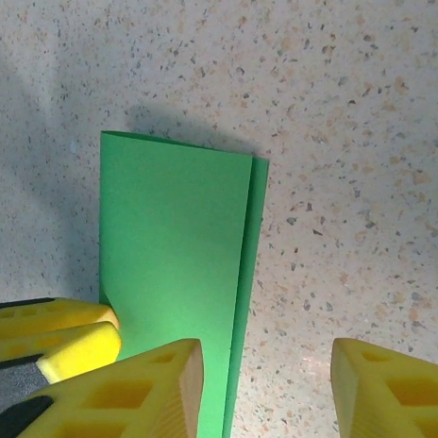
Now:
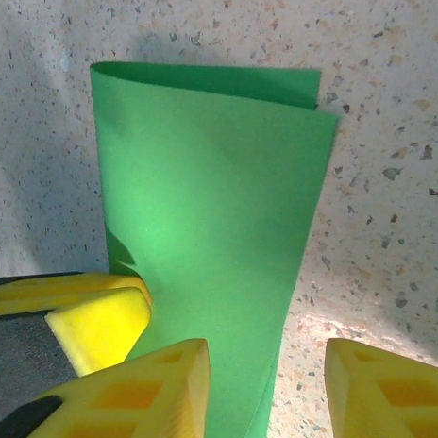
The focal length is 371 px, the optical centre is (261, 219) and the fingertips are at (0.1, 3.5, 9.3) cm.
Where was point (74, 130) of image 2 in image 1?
[80, 196]
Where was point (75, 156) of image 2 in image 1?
[81, 216]
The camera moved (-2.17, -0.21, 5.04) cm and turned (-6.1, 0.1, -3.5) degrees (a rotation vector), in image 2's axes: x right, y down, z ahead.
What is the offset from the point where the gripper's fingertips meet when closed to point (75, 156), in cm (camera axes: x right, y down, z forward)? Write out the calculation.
In image 1: (81, 216)
Lens distortion: small
Without the rotation = (81, 216) rotated by (6.1, -0.1, 3.5) degrees = (80, 165)
Shift in y = 165 - 156 = 9 px, too small to triangulate
Depth by eye ≈ 19.0 cm
Right of the camera = (x - centre x) · depth / focal length = (75 - 261) · 19.0 / 371 = -9.5 cm
Down from the camera = (y - centre y) · depth / focal length = (156 - 219) · 19.0 / 371 = -3.2 cm
From the fingertips = (right, down, depth) - fingertips = (-9.5, -3.2, 19.0) - (0.1, 3.5, 9.3) = (-9.6, -6.7, 9.7) cm
Between the fingers? no
